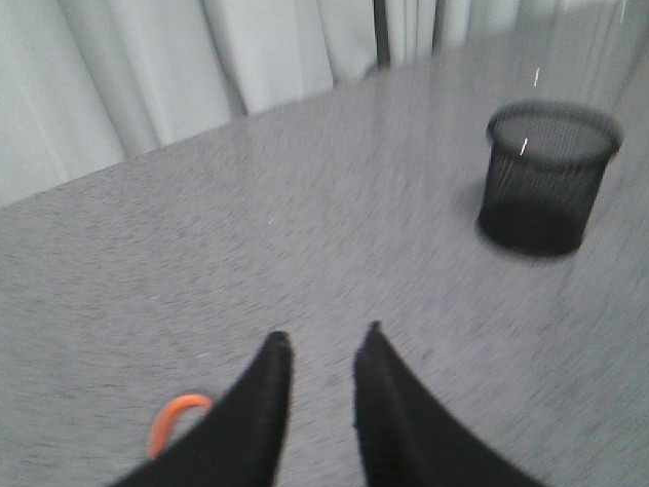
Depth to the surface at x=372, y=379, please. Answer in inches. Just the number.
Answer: 3.6
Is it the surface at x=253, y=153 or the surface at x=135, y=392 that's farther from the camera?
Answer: surface at x=253, y=153
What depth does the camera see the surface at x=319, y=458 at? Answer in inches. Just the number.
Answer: 11.6
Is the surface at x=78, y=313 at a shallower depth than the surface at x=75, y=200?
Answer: yes
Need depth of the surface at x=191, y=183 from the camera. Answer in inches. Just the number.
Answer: 19.9
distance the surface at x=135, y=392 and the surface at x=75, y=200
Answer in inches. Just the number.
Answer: 9.4
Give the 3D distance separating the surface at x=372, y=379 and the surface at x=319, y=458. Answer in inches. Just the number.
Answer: 9.0
